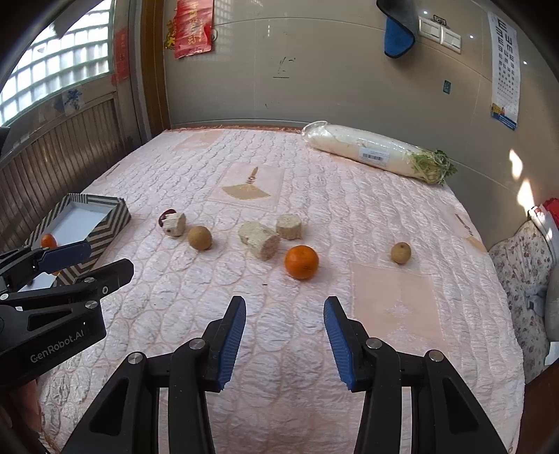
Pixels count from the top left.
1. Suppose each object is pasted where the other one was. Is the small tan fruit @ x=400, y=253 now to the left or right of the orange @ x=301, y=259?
Left.
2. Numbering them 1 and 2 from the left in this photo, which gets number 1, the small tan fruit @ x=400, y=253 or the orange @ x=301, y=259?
The orange.
